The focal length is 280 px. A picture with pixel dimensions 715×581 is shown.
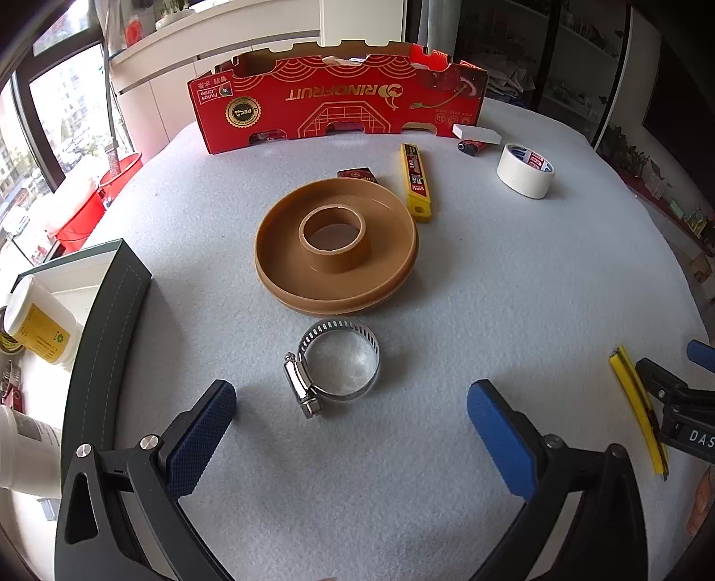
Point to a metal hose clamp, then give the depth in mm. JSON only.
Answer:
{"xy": [338, 364], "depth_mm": 119}

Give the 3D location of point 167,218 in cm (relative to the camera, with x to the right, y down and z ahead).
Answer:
(-14.6, -6.9, 17.6)

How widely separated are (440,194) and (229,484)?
0.218 metres

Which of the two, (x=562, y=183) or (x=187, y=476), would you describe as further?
(x=562, y=183)

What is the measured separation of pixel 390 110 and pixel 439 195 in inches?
4.64

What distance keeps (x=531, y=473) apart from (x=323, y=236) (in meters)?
0.143

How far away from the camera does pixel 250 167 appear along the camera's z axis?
207mm

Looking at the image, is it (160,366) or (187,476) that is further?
(160,366)

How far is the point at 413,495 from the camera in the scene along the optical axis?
3.49 inches

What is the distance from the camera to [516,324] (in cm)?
12.8

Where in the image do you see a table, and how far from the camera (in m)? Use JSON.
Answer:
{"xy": [492, 313], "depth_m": 0.132}

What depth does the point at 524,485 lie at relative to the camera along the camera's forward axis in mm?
55

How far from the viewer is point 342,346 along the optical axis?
0.123m

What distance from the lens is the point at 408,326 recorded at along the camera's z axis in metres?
0.128

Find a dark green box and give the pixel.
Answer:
[112, 313]

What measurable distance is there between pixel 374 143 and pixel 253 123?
0.391ft

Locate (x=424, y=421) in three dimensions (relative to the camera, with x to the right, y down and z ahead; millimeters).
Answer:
(31, 49, 105)

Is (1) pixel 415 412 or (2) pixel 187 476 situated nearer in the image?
(2) pixel 187 476

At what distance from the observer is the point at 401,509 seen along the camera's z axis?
86 mm

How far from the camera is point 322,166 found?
0.665 feet

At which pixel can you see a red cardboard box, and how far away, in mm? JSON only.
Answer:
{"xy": [340, 105], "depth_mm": 208}
